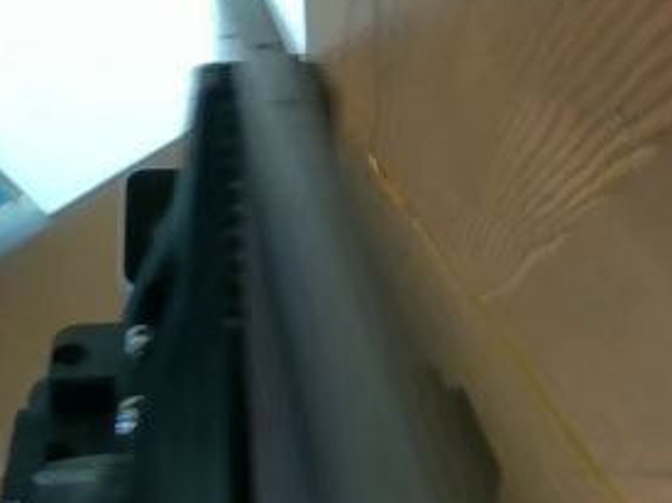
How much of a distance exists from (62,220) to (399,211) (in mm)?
378

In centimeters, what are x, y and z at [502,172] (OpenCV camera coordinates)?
(12.3, -6.1, 61.5)

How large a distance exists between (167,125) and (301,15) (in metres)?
0.18

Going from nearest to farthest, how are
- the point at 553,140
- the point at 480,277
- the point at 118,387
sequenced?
the point at 118,387
the point at 553,140
the point at 480,277

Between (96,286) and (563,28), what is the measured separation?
592 millimetres

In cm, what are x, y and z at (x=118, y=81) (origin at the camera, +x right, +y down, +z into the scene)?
(-20.6, -16.1, 72.7)

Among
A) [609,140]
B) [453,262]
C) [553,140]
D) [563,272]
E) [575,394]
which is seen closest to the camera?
[609,140]

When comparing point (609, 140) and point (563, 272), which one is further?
point (563, 272)

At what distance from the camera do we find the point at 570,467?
806 mm

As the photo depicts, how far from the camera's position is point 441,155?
0.71 metres

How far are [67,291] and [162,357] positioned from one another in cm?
77.7

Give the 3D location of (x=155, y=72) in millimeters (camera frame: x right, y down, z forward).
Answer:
(-175, -173, 744)

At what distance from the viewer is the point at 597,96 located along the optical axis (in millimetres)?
445

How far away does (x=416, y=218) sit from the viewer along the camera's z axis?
2.894 ft

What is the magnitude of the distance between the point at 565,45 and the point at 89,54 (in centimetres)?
41.0

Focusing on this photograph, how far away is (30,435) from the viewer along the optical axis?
16.9cm

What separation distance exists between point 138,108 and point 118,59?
0.305 ft

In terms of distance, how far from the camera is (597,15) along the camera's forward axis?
0.41m

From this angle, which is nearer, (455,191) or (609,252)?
(609,252)

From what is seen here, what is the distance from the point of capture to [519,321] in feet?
2.55

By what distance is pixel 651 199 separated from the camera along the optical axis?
1.506 ft

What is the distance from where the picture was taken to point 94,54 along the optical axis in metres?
0.67

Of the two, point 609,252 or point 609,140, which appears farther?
point 609,252
